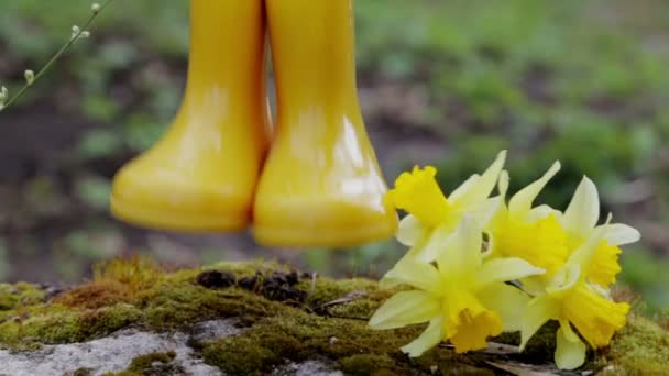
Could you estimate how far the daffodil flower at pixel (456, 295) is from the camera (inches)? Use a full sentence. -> The daffodil flower at pixel (456, 295) appears at a camera distance of 29.6 in.
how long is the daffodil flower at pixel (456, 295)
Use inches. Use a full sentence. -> Taking its longest dimension, the daffodil flower at pixel (456, 295) measures about 3.4 in.
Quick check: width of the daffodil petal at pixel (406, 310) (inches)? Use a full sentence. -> From the image, the width of the daffodil petal at pixel (406, 310) is estimated at 0.7 in.
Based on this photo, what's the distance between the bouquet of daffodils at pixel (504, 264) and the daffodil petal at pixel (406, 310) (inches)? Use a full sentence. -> Measured in 3D, the distance from the bouquet of daffodils at pixel (504, 264) to the daffodil petal at pixel (406, 310) is 2.1 in.
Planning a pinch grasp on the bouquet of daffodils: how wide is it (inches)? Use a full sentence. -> The real width of the bouquet of daffodils is roughly 4.1 in.
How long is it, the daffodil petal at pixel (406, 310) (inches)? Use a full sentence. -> Lengthwise, the daffodil petal at pixel (406, 310) comes in at around 1.4 in.
